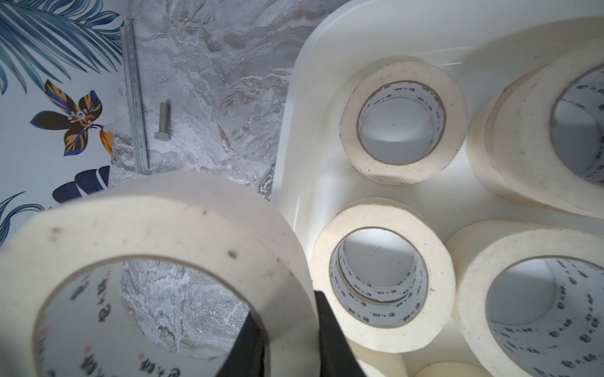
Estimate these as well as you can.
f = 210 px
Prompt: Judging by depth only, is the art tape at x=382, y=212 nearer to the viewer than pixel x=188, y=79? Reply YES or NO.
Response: YES

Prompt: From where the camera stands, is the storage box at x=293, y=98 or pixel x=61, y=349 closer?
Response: Pixel x=61, y=349

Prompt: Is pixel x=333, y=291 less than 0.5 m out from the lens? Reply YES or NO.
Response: YES

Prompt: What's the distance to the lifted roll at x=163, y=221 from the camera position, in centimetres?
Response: 5.7 cm

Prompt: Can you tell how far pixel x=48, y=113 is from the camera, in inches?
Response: 16.3 in

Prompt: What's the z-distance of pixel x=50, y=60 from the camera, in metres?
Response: 0.411 m

